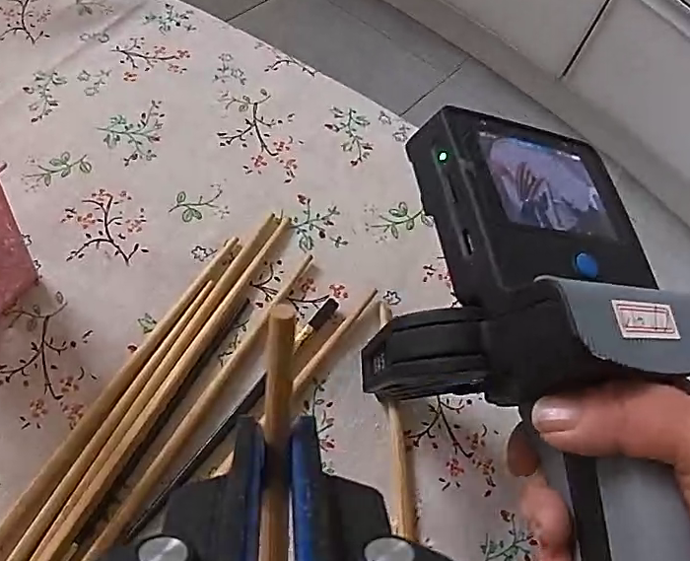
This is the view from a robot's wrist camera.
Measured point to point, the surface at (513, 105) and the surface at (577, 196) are 72.7 cm apart.
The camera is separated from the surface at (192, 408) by 29.4 cm.
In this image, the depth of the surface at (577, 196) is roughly 21.6 cm.
